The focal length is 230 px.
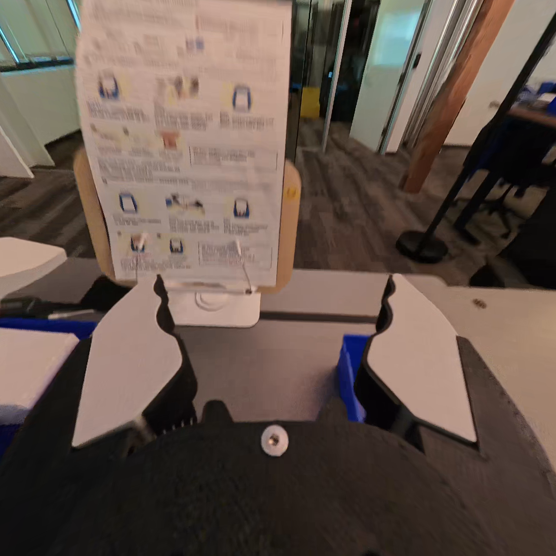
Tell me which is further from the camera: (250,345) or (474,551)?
(250,345)

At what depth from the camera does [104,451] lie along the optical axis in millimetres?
52

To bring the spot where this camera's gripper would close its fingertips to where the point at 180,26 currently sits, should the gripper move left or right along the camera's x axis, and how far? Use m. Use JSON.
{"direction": "left", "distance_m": 0.132}

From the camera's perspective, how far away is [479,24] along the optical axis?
5.959 ft

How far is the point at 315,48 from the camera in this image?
4860 mm

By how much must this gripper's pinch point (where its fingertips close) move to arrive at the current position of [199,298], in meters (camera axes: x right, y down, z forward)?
(-0.189, 0.057, 0.417)

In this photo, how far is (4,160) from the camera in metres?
2.347

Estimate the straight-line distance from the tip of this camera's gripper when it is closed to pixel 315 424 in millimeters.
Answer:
101

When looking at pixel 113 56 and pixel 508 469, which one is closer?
pixel 508 469

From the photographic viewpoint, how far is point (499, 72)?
3.456 m

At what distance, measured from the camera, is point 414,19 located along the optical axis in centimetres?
283.0

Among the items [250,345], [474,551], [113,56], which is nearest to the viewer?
[474,551]

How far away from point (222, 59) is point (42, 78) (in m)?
4.517

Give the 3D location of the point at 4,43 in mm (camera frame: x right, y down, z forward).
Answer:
(-3045, -2614, 2595)

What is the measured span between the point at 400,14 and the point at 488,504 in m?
4.791

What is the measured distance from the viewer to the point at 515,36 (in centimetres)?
319.4

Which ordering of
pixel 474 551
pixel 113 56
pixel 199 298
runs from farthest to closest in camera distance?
pixel 199 298 → pixel 113 56 → pixel 474 551

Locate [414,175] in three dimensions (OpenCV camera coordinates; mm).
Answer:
(1529, -1143, 2612)

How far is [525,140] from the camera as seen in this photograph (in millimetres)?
1695

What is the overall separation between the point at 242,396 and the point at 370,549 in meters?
0.432

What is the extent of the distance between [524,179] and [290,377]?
2.640 m

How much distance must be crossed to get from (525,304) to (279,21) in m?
0.907

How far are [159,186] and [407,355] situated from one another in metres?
0.394

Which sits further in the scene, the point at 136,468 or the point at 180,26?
the point at 180,26

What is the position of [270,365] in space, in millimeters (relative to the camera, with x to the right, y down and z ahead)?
(-14, 175, 470)

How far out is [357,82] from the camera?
478.1 centimetres

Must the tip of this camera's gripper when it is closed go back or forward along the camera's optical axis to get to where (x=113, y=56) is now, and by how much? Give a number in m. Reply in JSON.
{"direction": "forward", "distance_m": 0.165}
